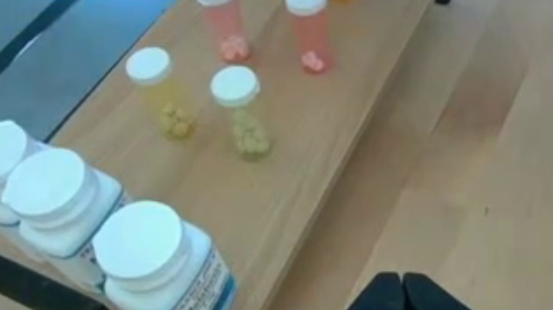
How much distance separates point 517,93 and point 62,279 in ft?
1.185

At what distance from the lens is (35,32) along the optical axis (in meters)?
1.697

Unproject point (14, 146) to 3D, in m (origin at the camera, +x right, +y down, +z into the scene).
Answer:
(-0.127, -0.003, 0.297)

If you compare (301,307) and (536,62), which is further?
(536,62)

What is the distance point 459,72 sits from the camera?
475 millimetres

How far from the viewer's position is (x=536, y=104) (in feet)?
1.450

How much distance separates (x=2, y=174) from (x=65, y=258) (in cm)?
5.1

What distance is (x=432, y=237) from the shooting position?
38.0cm

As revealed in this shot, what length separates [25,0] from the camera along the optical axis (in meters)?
1.800

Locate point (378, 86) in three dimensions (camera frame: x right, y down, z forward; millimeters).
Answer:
(75, -49, 413)

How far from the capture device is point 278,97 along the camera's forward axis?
0.424m

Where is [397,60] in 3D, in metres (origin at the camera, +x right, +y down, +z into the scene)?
(0.092, -0.071, 0.427)

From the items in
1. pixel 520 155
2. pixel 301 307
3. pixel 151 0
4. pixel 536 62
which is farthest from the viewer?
pixel 151 0

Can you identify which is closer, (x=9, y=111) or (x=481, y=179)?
(x=481, y=179)

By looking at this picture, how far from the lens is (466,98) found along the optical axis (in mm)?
455

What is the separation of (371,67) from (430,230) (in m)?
0.131

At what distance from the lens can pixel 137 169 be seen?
39.8cm

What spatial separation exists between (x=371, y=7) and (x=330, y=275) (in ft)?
0.747

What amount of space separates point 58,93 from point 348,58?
1.244 m

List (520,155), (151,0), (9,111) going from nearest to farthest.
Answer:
(520,155)
(9,111)
(151,0)

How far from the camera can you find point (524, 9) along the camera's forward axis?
516mm

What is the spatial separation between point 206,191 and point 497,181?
0.683 feet

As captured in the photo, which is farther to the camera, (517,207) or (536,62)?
(536,62)
